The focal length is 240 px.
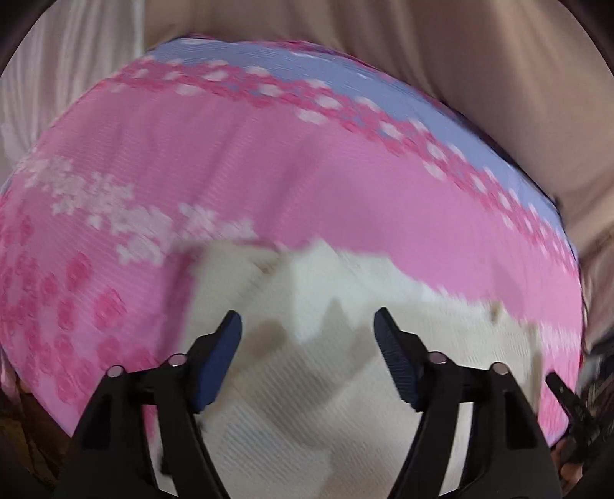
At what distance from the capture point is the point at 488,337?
21.3 cm

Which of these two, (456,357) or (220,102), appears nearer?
(456,357)

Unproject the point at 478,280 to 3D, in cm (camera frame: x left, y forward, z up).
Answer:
(-22.4, 24.4, -4.0)

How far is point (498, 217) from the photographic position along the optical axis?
0.316 meters

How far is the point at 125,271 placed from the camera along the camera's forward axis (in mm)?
159

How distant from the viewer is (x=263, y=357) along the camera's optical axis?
14.9 cm

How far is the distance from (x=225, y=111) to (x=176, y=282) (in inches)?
8.74

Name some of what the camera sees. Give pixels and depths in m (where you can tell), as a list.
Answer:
- cream-white knitted garment (326, 384)
- pink floral cloth (269, 173): 0.228 m

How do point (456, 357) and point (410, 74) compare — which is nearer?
point (456, 357)

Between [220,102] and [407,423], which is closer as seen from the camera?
[407,423]

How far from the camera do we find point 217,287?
0.536 feet

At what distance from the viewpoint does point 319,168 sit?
9.70 inches

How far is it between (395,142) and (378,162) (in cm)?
6.9

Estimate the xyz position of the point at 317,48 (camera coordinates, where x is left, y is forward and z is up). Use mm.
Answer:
(-31, 437, 511)

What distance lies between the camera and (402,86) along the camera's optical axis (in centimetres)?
44.6

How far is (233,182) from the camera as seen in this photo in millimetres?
214

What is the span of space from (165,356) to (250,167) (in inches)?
7.54

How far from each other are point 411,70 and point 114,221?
0.654 meters
